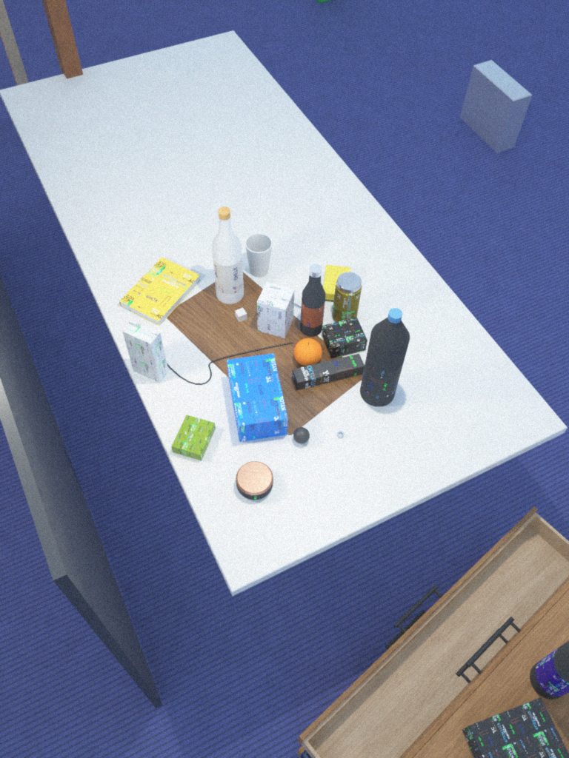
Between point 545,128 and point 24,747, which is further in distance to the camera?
point 545,128

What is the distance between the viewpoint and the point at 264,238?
191.4 centimetres

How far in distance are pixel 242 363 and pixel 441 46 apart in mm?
2862

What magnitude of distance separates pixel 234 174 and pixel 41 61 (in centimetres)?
204.7

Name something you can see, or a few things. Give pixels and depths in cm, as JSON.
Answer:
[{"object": "ball", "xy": [301, 435], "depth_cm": 163.6}]

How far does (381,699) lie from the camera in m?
1.723

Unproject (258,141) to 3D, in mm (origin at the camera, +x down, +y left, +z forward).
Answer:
(-788, 85, 2302)

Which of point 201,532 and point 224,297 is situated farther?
point 201,532

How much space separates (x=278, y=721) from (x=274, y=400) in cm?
91.2

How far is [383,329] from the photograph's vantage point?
1523 millimetres

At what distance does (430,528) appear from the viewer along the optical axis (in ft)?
7.244

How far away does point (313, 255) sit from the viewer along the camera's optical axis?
6.606 feet

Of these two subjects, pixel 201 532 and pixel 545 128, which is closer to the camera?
pixel 201 532

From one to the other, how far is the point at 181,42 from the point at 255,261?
2.402 meters

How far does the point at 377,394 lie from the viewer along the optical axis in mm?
1684

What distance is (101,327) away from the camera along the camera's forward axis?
103.82 inches

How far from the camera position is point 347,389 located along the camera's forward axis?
1.755 m

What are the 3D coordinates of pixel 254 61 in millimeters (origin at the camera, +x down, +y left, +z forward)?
(-1167, 110, 2559)
